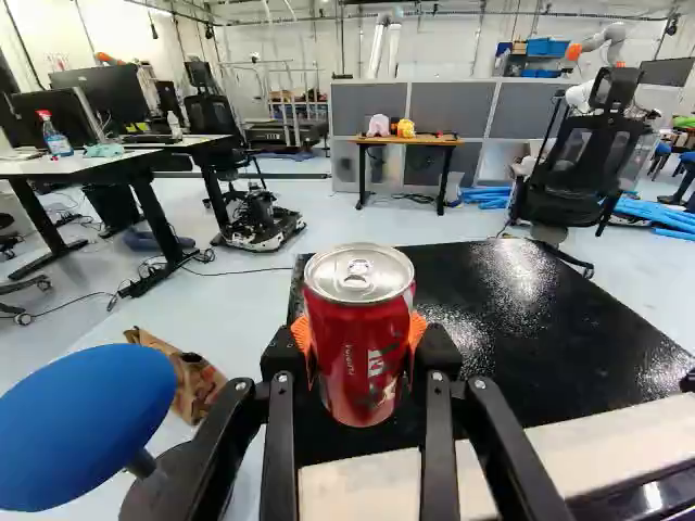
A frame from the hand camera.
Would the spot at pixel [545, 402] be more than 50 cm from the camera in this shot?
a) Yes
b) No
b)
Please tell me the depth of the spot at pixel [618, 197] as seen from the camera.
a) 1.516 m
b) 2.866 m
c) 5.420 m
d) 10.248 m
a)
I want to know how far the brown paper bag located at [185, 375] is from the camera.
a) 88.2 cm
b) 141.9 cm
a)
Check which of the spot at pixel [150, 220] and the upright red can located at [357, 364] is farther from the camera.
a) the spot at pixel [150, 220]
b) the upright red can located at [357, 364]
a)
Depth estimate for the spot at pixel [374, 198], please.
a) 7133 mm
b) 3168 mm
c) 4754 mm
b)
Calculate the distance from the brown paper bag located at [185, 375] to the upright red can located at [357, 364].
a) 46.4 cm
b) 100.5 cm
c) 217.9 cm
b)
